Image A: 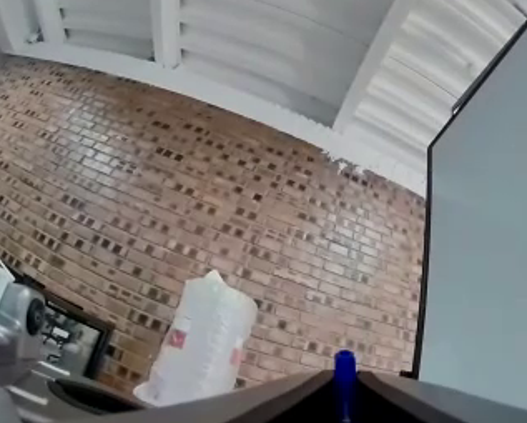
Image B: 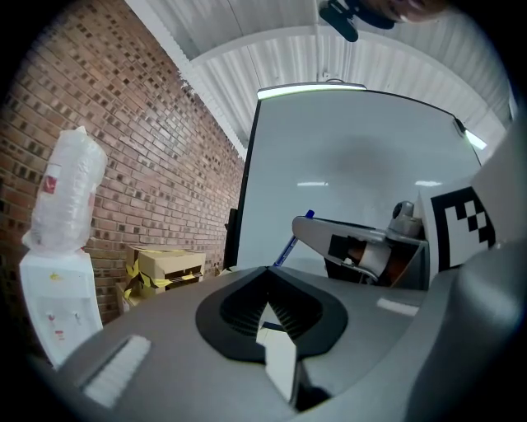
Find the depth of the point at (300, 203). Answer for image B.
Close to 0.32 m.
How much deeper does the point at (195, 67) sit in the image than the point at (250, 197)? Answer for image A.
It's 0.65 m farther away.
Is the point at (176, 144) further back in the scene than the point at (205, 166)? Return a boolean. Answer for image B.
False
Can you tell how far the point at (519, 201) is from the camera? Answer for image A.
I'd estimate 0.20 m.
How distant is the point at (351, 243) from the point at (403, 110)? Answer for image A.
My estimate is 1.15 m.
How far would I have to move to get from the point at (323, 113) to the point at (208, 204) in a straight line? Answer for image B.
The distance is about 1.39 m.
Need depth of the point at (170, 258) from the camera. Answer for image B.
Roughly 0.48 m.
